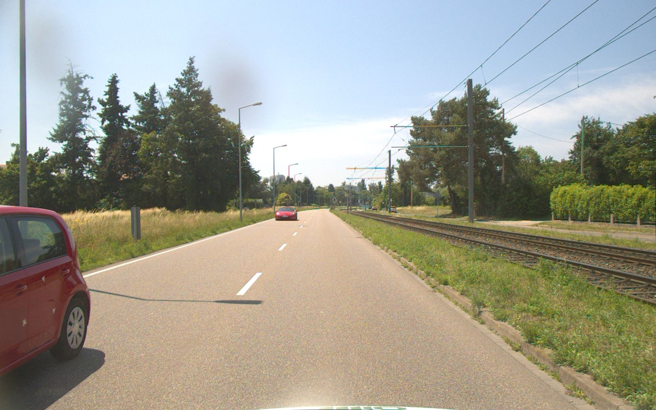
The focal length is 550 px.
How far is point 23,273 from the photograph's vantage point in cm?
436

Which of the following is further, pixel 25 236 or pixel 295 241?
pixel 295 241

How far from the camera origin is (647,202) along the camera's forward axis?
33.0 m

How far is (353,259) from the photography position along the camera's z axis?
1576 cm

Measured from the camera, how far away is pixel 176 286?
406 inches

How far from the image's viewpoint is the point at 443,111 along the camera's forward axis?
76201mm

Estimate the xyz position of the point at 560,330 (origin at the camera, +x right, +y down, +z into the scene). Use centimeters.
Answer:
(238, 129, 579)

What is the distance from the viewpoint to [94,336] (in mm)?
5996

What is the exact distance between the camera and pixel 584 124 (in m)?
63.3

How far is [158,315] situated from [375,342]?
127 inches

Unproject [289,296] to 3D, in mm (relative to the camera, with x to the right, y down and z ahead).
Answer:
(-743, 1516, 9286)

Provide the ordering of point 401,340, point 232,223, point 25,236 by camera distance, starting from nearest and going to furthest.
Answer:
point 25,236 < point 401,340 < point 232,223

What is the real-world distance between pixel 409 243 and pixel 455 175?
146 feet

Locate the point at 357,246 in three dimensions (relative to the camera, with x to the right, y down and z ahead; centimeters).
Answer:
(90, 158, 2048)

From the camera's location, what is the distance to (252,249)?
1913 cm

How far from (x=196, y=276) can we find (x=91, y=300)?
19.8ft

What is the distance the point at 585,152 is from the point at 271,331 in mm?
61970

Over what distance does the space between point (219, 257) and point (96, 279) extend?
10378 millimetres

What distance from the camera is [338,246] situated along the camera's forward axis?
20237 mm

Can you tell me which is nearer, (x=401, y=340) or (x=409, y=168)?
(x=401, y=340)

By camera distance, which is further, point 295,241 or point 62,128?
point 62,128

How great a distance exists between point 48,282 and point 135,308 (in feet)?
11.6

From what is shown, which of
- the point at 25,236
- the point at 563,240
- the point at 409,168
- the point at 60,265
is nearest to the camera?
the point at 25,236
